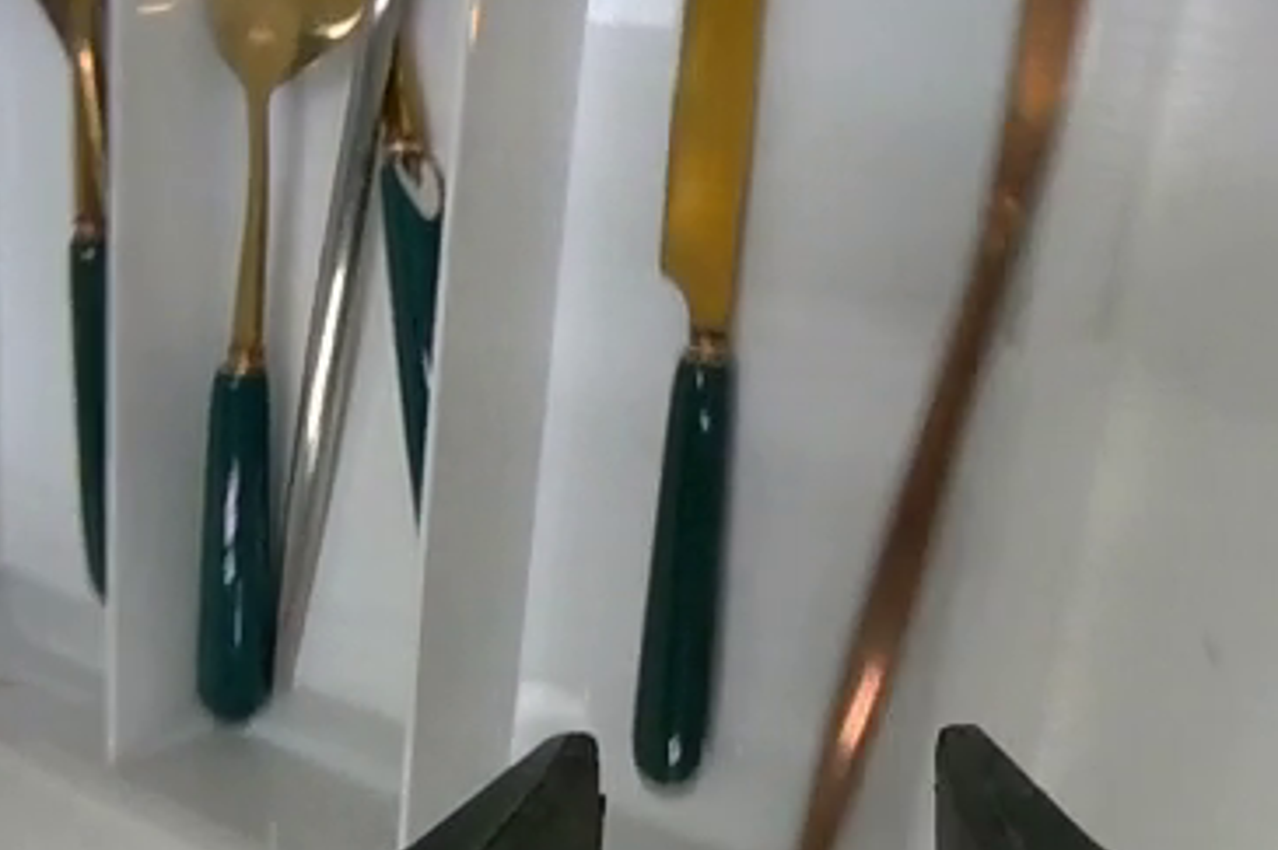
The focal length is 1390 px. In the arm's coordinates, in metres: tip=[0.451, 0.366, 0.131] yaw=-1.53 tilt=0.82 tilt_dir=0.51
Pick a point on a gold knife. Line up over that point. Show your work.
Gold knife: at (719, 64)
Spot straight below the gripper: (1029, 611)
Offset right in the image ≈ -0.052 m
Offset up in the image ≈ 0.091 m
Image right, in the arm's axes = (cos(yaw), sin(yaw)) = (cos(-1.53), sin(-1.53)) = (0.041, -0.999)
Image up, in the arm's axes = (-sin(yaw), cos(yaw)) = (0.999, 0.041)
Move = offset right * image right + offset up * image up = -0.052 * (0.041, -0.999) + 0.091 * (0.999, 0.041) = (0.089, 0.056) m
New position = tip + move = (0.451, 0.366) + (0.089, 0.056) = (0.540, 0.422) m
Length of the move = sqrt(0.089^2 + 0.056^2) = 0.105 m
Already lined up (within 0.02 m)? 0.105 >= 0.02, so no
